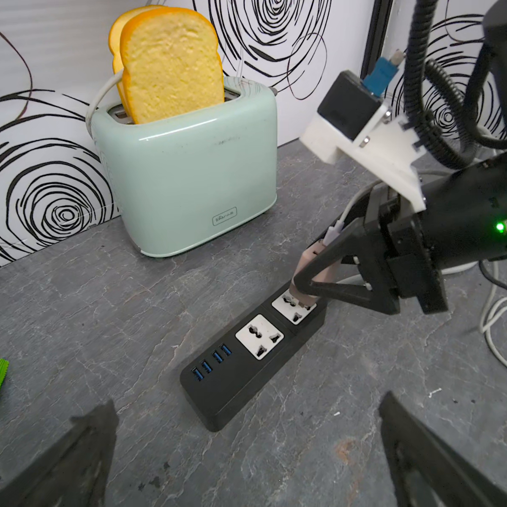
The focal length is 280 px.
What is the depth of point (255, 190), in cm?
39.6
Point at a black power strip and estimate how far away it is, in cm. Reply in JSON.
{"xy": [246, 354], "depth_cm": 25.3}
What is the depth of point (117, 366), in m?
0.284
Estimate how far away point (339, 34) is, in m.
0.630
